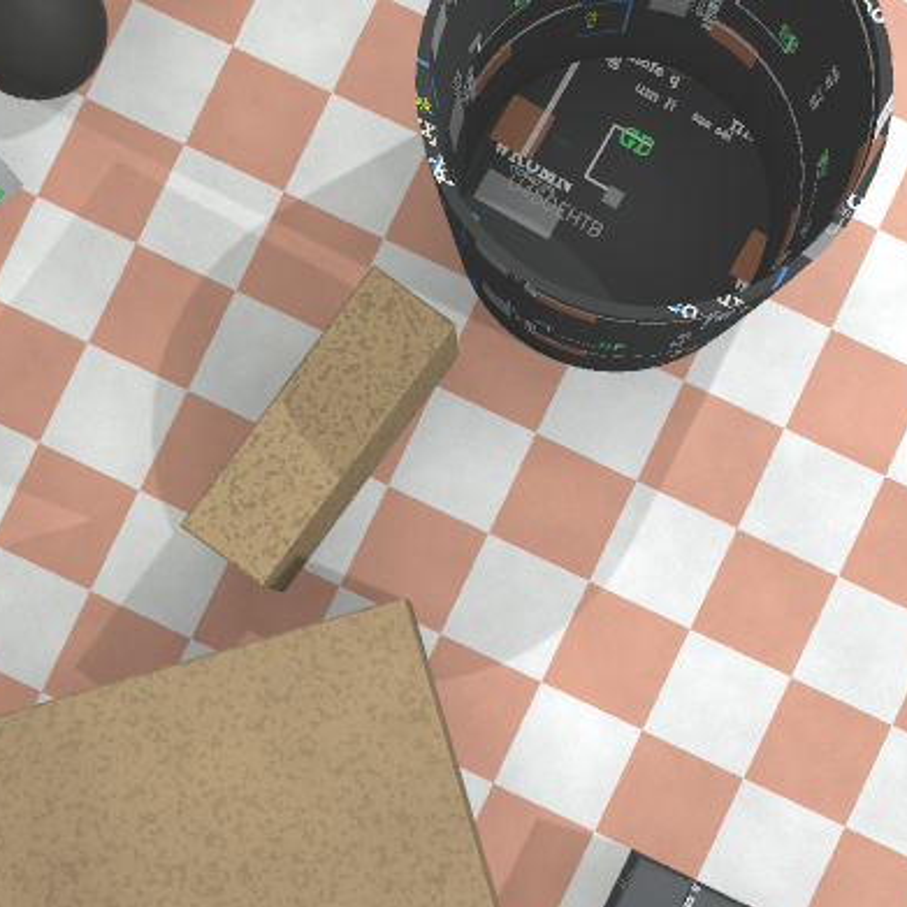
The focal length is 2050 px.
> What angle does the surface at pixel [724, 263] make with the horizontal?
approximately 0 degrees
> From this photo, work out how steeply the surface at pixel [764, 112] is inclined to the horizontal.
approximately 87 degrees
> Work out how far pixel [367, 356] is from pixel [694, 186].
approximately 12.8 centimeters
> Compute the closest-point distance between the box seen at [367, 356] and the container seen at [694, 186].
approximately 1.3 centimeters
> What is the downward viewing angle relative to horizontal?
approximately 84 degrees
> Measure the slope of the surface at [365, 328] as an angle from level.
approximately 0 degrees
